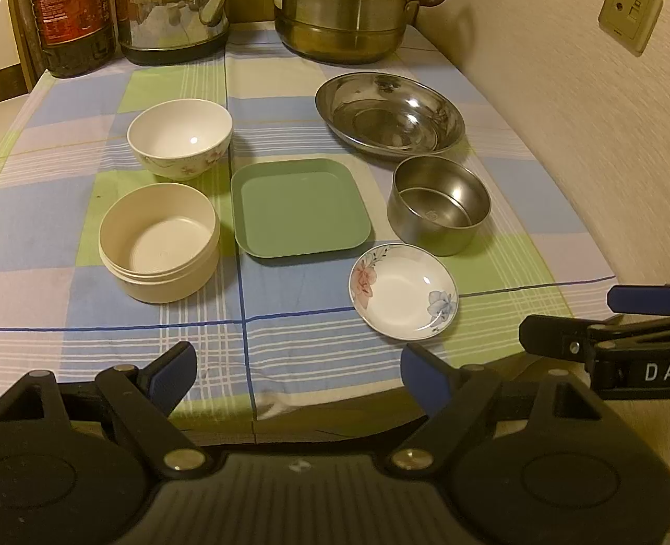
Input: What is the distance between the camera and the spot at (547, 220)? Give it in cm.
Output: Roughly 47cm.
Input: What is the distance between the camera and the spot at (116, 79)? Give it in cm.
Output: Roughly 56cm.
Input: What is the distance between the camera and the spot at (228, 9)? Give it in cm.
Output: Roughly 69cm.
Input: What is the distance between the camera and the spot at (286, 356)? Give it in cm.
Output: Roughly 33cm.
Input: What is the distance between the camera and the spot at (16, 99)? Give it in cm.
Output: Roughly 104cm.
